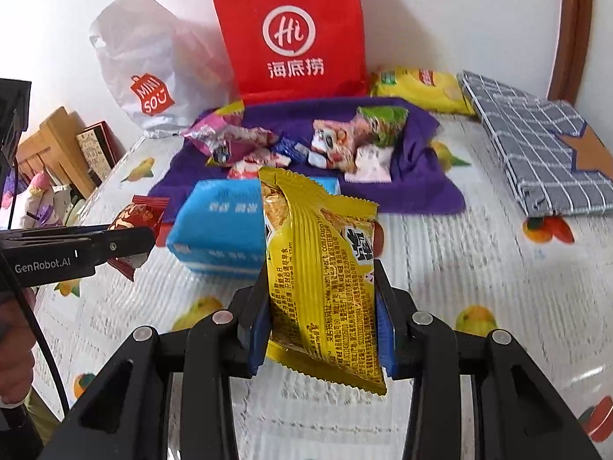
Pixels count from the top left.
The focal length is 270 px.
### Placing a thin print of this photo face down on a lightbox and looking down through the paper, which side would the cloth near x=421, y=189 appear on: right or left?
left

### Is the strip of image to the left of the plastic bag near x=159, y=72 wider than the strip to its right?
no

